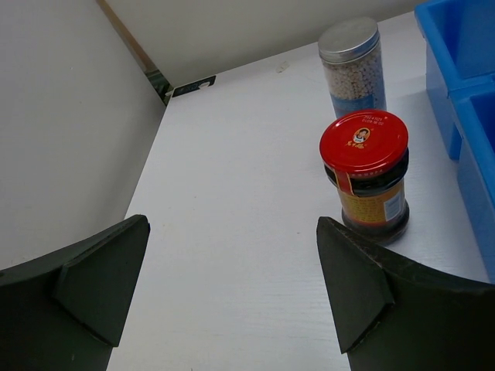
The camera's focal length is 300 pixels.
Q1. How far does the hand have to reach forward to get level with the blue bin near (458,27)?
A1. around 27.7 cm

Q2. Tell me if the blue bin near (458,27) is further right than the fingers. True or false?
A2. true

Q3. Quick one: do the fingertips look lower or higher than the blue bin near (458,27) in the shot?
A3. lower

